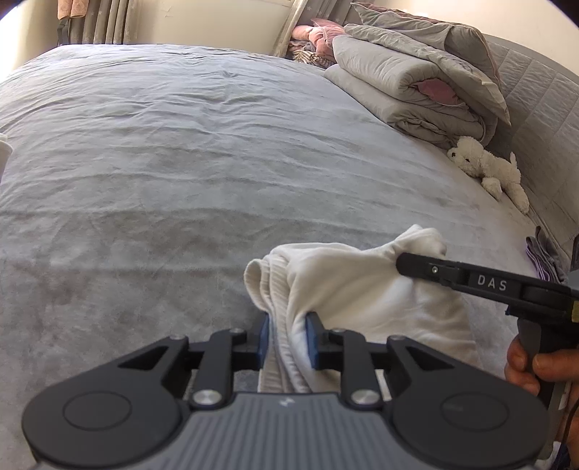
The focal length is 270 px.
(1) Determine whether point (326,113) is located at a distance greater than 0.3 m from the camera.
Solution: yes
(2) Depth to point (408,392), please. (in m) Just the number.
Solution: 0.057
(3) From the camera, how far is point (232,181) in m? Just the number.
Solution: 0.270
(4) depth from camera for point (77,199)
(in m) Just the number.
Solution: 0.193
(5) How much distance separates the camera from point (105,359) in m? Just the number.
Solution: 0.123
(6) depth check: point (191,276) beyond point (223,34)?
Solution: no
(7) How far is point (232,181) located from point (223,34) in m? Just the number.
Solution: 2.288
